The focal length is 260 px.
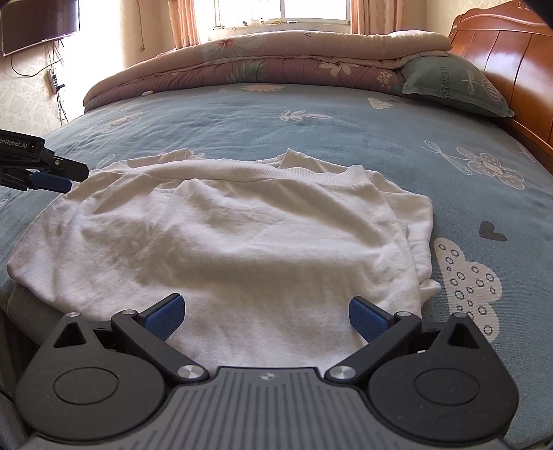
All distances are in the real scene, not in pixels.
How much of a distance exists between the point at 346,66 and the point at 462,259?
2.905 ft

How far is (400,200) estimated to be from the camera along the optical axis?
0.237 m

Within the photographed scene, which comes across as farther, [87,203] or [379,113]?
[379,113]

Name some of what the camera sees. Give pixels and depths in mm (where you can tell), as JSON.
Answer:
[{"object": "green pillow", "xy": [453, 86], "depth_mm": 567}, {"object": "wall-mounted screen", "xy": [37, 24]}, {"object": "folded pink floral quilt", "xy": [276, 65], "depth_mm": 828}]

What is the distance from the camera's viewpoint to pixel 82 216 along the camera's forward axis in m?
0.244

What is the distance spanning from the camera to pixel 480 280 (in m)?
0.168

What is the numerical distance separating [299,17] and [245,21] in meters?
0.545

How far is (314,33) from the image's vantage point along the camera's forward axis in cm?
73.9

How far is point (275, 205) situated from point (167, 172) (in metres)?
0.146

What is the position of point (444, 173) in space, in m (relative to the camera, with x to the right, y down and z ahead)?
(0.259, -0.094, 0.303)

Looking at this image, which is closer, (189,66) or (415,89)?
(415,89)

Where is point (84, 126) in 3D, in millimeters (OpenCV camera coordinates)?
(-661, -402, 691)

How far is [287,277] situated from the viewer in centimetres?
17.1

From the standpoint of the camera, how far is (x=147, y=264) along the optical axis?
193 mm

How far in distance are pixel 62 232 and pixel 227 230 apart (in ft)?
0.685

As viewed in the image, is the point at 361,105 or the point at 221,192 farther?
the point at 361,105

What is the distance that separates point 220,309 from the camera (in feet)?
0.550

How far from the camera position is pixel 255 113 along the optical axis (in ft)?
1.741
